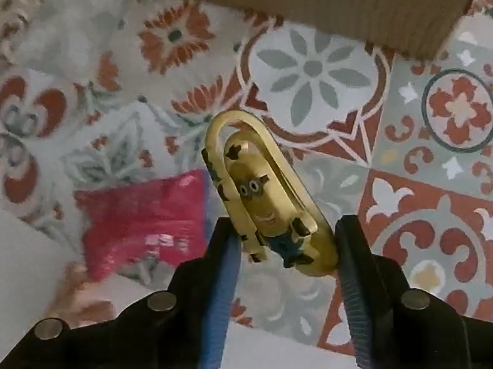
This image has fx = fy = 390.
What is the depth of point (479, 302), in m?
0.174
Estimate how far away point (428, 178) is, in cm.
19.9
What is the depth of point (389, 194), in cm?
19.8
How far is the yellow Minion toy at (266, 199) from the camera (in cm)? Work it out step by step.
Real size ≈ 2.3 cm
Opposite edges: (231, 222), (300, 178)
Size in the image = sqrt((300 - 231)^2 + (222 - 178)^2) = 82 px
Distance = focal length * real size / size in the image = 390 * 2.3 / 82 = 10.9 cm
